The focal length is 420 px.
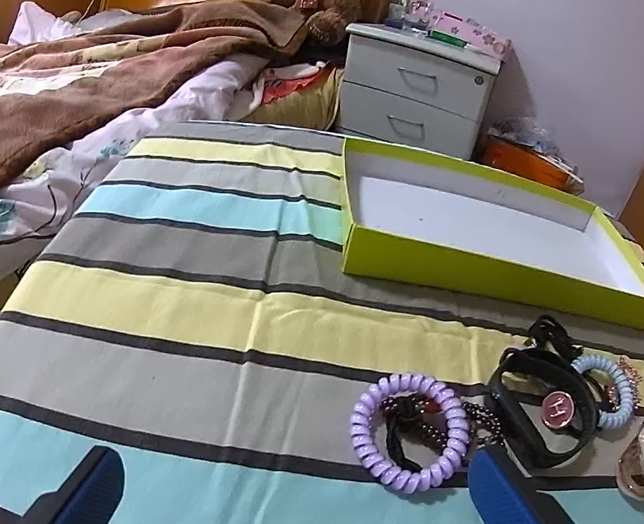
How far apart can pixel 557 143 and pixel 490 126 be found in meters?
0.267

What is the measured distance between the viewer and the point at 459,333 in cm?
23.1

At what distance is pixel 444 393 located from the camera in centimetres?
16.9

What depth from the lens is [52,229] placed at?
429 mm

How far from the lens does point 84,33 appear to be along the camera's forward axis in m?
1.124

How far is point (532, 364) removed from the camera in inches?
7.70

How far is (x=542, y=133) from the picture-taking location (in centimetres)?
123.2

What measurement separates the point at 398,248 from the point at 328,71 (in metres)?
1.020

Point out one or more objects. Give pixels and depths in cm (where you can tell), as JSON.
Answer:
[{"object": "gold trinket", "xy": [631, 374], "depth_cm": 21.7}, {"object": "green box", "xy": [495, 270], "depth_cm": 24.6}, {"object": "dark bead strand", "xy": [479, 414]}, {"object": "striped-cloth counter", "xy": [180, 296], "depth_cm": 21.8}, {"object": "black wristband", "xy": [537, 404], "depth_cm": 19.9}, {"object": "purple coil hair tie", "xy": [406, 432]}]

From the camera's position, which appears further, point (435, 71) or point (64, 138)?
point (435, 71)

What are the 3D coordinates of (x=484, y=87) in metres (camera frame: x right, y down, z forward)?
(0.408, -0.453, 0.928)

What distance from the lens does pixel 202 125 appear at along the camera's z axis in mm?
426

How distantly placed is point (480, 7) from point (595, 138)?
60.5cm

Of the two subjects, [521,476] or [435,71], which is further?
[435,71]

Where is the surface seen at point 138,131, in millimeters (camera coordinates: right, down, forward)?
(-258, -196, 535)

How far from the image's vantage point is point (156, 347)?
0.615ft

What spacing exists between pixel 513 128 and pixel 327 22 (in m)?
0.716

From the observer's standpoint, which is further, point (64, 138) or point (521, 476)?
point (64, 138)
